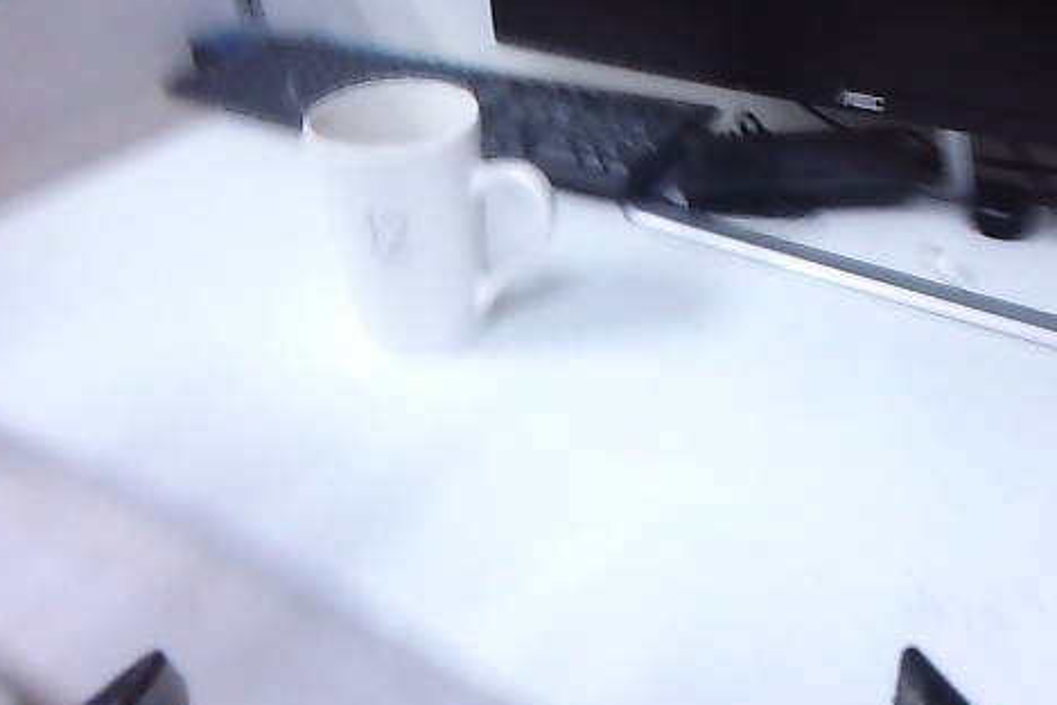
depth order the cup near [380, 166] vs the black keyboard near [601, 143] - farther: the black keyboard
the cup near [380, 166] width (real): 4 in
